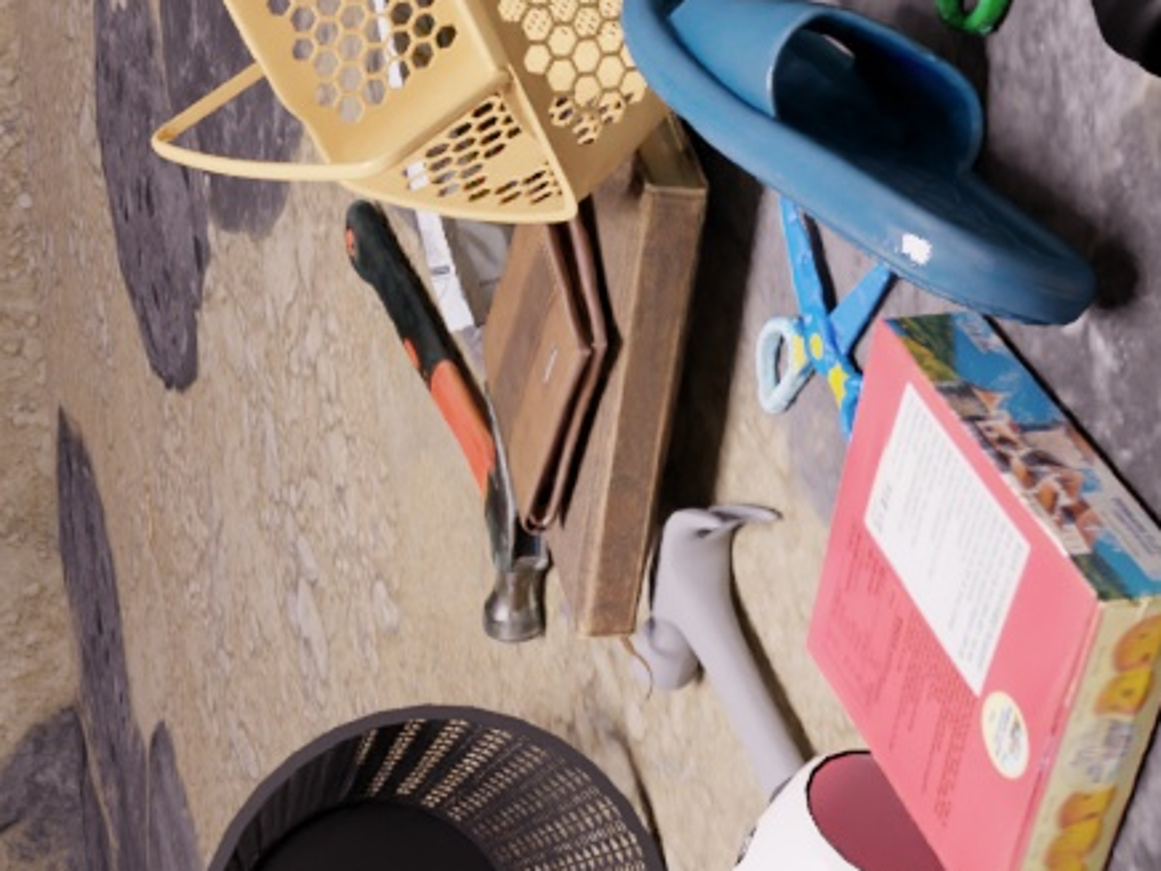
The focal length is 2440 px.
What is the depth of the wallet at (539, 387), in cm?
101.6
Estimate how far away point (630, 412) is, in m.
1.00
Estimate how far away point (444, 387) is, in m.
1.32
